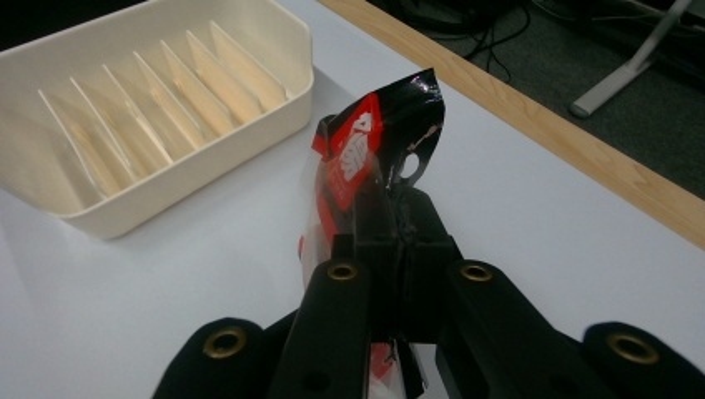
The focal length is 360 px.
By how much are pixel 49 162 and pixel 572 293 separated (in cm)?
44.1

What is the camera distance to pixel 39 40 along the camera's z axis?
278 mm

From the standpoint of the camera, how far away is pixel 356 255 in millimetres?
81

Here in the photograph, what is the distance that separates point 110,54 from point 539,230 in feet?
1.301

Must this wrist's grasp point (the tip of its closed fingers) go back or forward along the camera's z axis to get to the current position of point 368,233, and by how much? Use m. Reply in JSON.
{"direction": "back", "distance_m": 0.030}

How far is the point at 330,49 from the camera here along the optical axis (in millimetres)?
427

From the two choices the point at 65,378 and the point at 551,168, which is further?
the point at 551,168

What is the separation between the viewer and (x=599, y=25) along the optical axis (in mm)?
1551

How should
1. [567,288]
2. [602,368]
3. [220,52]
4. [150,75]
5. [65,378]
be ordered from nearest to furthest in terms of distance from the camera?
1. [602,368]
2. [65,378]
3. [567,288]
4. [150,75]
5. [220,52]

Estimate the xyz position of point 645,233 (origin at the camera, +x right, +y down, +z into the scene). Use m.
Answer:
(0.246, 0.029, 0.299)

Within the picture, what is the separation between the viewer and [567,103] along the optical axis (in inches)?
50.77

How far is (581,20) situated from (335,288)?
1943 millimetres

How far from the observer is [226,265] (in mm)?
275

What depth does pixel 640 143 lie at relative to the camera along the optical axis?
46.52 inches

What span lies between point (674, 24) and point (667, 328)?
145.9 centimetres

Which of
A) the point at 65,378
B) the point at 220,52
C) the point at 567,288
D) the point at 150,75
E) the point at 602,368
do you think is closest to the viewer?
the point at 602,368

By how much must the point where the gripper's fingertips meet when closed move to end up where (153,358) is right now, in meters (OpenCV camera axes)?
(-0.141, 0.100, 0.126)

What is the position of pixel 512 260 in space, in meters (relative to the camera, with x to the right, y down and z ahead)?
(0.127, 0.048, 0.285)

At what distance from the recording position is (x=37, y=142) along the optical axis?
0.998ft

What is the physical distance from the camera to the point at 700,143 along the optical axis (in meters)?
1.181

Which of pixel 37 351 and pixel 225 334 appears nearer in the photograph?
pixel 225 334

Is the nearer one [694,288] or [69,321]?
[69,321]

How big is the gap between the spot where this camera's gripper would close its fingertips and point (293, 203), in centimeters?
20.3

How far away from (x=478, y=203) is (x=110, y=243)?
303 millimetres

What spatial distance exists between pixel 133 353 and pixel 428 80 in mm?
254

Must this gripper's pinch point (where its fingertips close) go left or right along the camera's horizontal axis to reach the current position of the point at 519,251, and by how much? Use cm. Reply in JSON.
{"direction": "right", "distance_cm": 12.6}

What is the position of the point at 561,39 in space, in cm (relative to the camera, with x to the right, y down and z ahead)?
(88.3, -67.5, 151.3)
